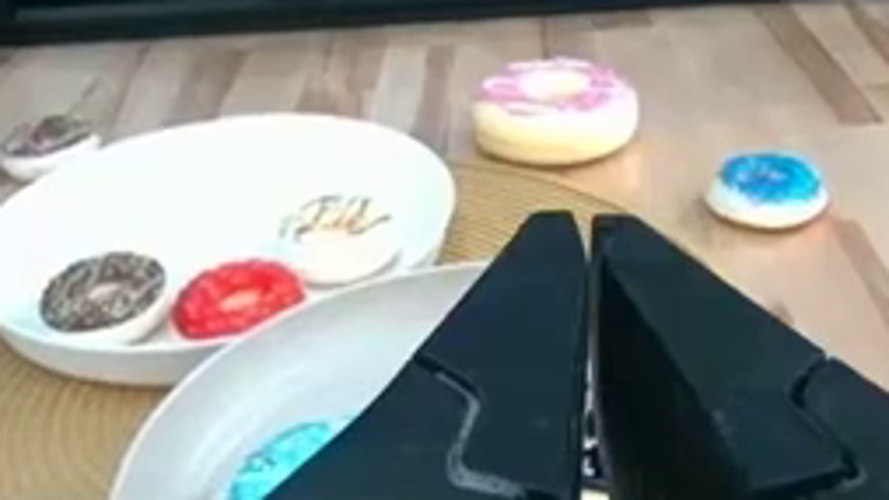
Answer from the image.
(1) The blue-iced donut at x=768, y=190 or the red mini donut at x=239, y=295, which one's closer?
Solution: The red mini donut.
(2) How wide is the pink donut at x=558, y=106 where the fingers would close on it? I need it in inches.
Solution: About 3.0 inches.
